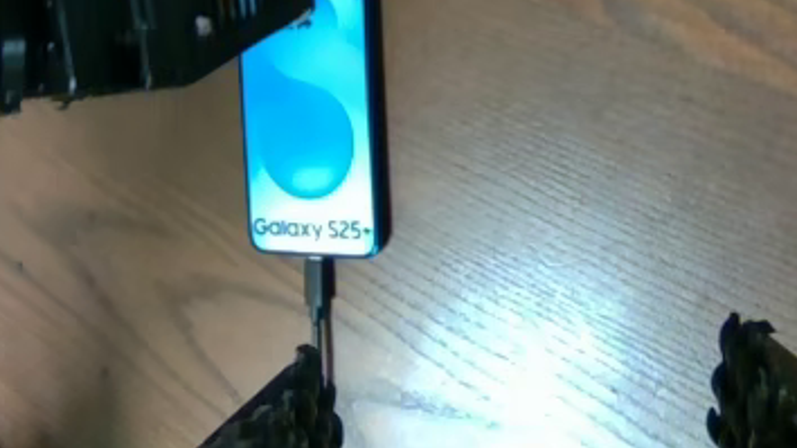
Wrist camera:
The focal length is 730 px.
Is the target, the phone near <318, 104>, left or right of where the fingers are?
left

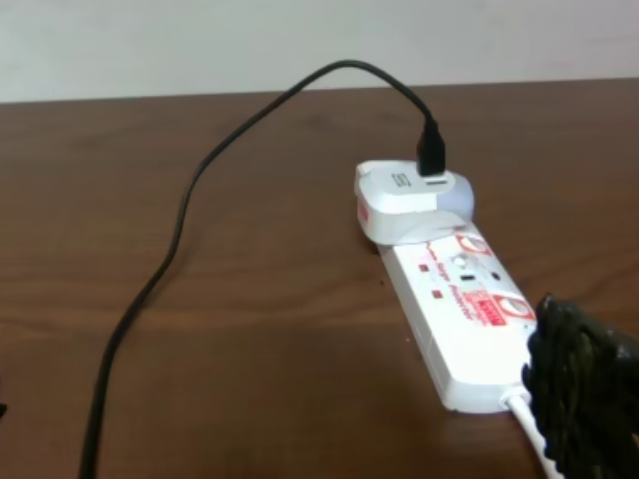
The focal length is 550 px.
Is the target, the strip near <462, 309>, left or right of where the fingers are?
right

